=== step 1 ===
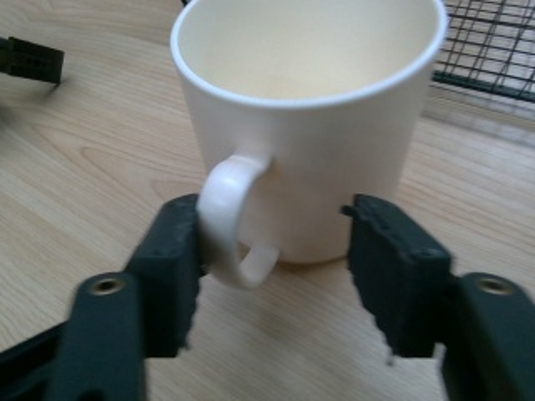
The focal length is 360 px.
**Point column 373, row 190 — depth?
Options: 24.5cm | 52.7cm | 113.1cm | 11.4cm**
11.4cm

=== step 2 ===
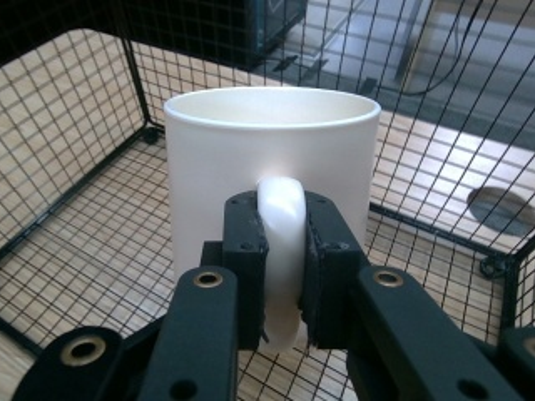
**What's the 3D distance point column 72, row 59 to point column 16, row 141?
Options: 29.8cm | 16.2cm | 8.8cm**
16.2cm

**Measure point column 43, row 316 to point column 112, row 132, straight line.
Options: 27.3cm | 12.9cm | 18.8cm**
18.8cm

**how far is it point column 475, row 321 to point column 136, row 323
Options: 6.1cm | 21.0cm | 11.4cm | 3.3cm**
21.0cm

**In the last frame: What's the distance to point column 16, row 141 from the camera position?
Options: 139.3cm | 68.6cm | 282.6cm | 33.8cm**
33.8cm

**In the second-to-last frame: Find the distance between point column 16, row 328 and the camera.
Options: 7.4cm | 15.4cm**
15.4cm

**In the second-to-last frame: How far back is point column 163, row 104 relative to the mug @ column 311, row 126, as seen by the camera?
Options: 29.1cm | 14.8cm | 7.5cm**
14.8cm

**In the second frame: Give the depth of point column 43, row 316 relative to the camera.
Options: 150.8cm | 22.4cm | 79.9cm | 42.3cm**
22.4cm

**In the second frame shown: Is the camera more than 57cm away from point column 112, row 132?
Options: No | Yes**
No

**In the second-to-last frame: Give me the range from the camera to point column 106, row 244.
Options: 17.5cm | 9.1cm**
17.5cm

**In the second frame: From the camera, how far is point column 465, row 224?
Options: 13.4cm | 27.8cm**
27.8cm

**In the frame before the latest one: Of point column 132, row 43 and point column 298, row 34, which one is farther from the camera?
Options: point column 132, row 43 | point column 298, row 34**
point column 132, row 43

